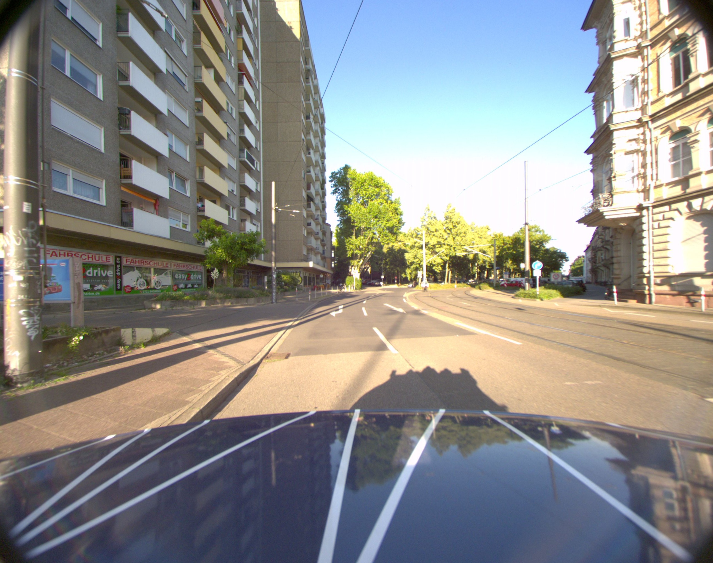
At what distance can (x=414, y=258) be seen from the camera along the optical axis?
50.3 meters

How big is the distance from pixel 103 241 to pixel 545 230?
75069 mm

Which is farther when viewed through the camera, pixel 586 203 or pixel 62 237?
pixel 586 203

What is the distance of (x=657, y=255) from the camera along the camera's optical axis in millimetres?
12128

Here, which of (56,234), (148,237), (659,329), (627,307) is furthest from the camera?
(148,237)

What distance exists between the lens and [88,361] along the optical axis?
477 centimetres

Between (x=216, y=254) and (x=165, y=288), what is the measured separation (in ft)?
15.9

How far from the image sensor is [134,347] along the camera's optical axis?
18.8ft

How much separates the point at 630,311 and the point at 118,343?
17.0 meters

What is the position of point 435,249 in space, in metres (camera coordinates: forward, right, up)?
(52.19, 16.08, 7.19)

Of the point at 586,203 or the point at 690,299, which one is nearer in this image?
the point at 690,299

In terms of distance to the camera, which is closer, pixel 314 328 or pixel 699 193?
pixel 314 328

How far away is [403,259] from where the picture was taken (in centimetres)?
7616

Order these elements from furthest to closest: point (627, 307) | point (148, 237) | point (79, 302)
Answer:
1. point (148, 237)
2. point (627, 307)
3. point (79, 302)

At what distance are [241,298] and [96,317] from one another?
633 cm

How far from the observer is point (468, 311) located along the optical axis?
1093 cm

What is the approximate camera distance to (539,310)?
10931mm

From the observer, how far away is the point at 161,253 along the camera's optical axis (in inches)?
669

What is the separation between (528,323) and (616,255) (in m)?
12.5

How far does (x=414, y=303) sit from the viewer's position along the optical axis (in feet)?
48.4

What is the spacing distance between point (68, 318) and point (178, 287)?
15.8 metres

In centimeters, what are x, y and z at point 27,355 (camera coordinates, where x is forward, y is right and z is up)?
(347, -459, -98)

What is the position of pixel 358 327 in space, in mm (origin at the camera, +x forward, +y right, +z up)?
(9121, 29, -1575)
